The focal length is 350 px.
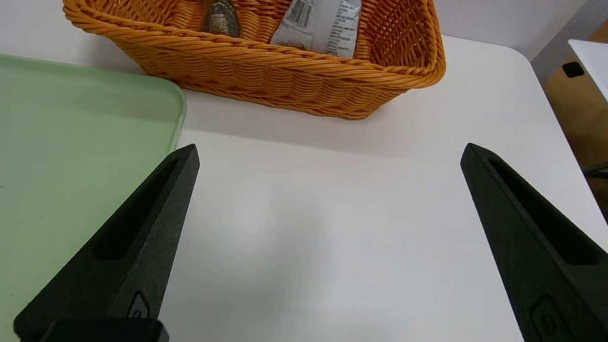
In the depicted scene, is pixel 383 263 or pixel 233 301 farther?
pixel 383 263

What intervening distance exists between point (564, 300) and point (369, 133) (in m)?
0.28

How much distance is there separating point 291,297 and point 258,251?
4.1 cm

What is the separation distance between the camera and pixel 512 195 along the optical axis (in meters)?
0.10

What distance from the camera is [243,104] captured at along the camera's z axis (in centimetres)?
34.1

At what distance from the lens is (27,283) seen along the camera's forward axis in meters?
0.22

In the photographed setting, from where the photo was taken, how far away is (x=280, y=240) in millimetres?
266

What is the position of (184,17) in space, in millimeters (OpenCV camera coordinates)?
(-131, -167, 375)

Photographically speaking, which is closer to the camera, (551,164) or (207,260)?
(207,260)

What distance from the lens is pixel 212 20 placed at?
0.33m

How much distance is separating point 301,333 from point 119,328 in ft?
0.62

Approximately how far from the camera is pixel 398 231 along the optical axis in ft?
0.95

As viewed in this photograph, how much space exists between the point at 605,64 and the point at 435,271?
110.1cm

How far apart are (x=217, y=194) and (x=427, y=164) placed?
0.654 feet

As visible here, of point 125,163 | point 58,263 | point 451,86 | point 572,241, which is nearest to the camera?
point 572,241

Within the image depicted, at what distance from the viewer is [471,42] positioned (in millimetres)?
467

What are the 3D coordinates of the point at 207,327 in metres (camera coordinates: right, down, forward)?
(-0.063, 0.101, 0.222)

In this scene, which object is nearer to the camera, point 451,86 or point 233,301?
point 233,301

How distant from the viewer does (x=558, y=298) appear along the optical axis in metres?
0.08

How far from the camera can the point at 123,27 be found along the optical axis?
9.52 inches

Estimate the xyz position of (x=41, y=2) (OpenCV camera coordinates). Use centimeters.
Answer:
(-28.6, -18.4, 37.1)

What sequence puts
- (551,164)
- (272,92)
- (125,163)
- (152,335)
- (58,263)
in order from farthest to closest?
(551,164) → (272,92) → (125,163) → (58,263) → (152,335)

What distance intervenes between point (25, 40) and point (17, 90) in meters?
0.07
